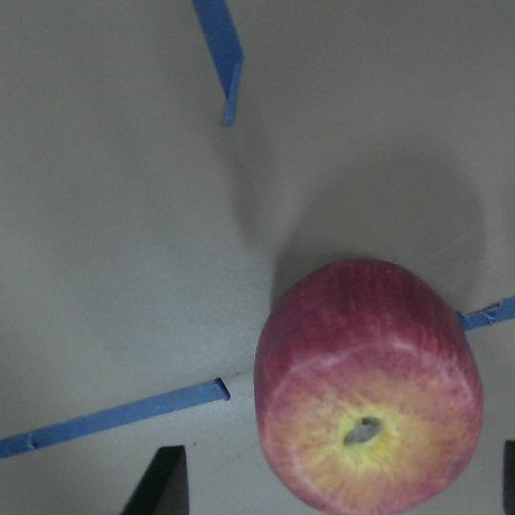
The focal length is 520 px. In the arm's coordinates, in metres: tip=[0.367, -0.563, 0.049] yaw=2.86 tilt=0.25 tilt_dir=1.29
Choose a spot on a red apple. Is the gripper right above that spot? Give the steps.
Red apple: pixel (370, 391)
Where the gripper would land: (341, 455)
Error right in the picture ≈ 0.007 m
Error up in the picture ≈ 0.028 m
Picture right, in the arm's axes = (cos(yaw), sin(yaw)) = (cos(2.86), sin(2.86)) = (-0.961, 0.278)
Picture up, in the arm's axes = (-sin(yaw), cos(yaw)) = (-0.278, -0.961)
Move = error right * picture right + error up * picture up = 0.007 * (-0.961, 0.278) + 0.028 * (-0.278, -0.961) = (-0.015, -0.025) m
Target = tip + move = (0.367, -0.563) + (-0.015, -0.025) = (0.352, -0.588) m
Length of the move = sqrt((-0.015)^2 + (-0.025)^2) = 0.029 m
Lined up (within 0.02 m)? 0.029 >= 0.02, so no
